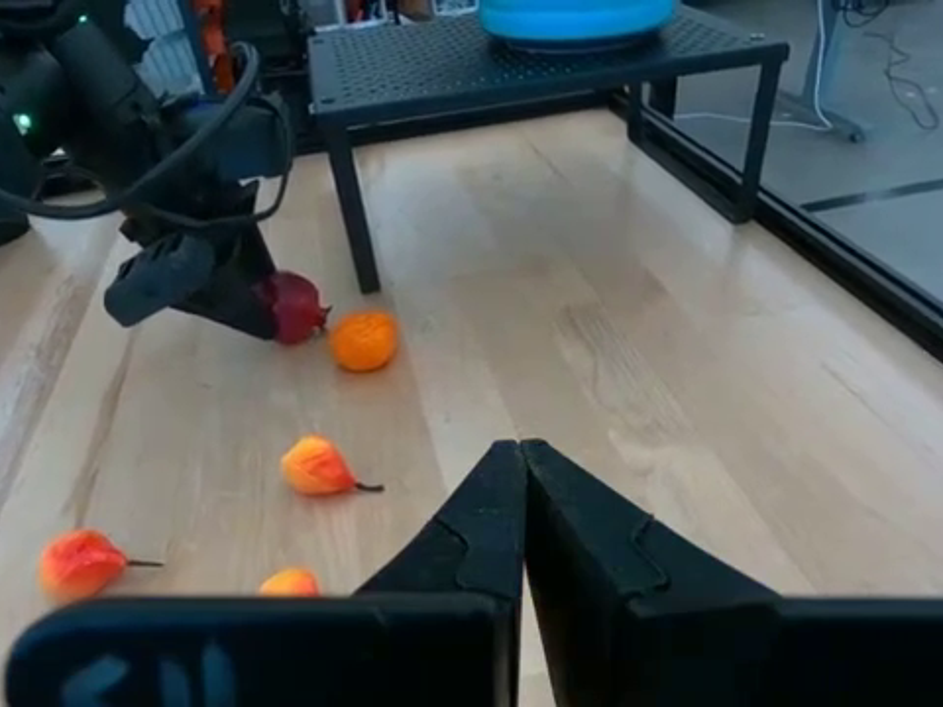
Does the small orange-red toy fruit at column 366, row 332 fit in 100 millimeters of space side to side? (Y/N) Y
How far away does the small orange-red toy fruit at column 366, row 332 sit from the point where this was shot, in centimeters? Approximately 39.6 centimeters
